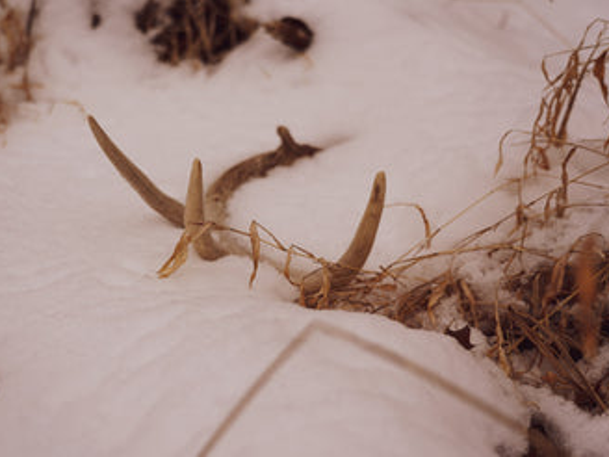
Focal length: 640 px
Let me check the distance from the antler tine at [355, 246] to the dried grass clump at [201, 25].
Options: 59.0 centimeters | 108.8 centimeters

59.0 centimeters

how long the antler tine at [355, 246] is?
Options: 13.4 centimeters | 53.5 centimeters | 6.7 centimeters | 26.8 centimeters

13.4 centimeters

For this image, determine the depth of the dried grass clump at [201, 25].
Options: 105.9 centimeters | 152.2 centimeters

105.9 centimeters

